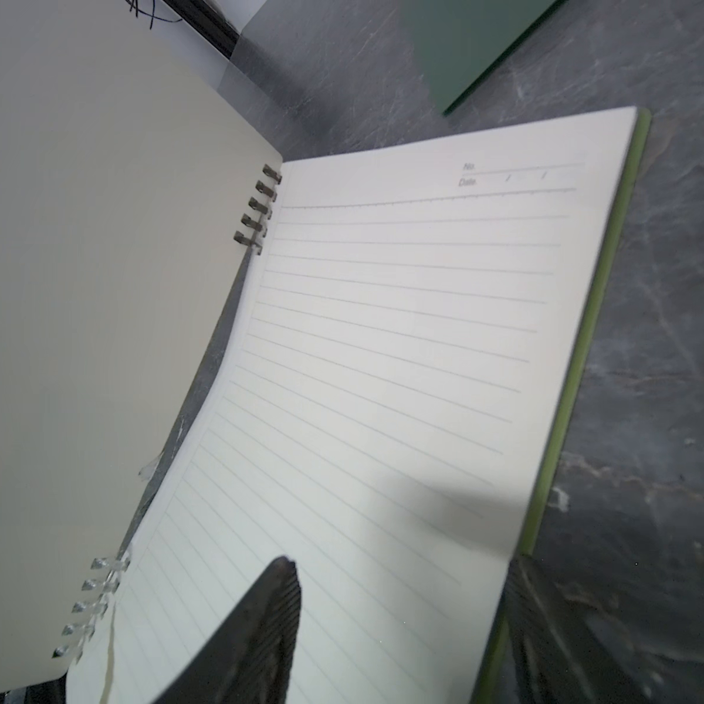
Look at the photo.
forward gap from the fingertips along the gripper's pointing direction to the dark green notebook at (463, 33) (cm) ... 17.1
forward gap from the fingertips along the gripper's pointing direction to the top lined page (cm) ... 4.9
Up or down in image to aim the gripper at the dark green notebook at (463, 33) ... up
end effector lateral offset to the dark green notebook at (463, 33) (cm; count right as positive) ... 2.7
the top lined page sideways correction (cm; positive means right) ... -1.6
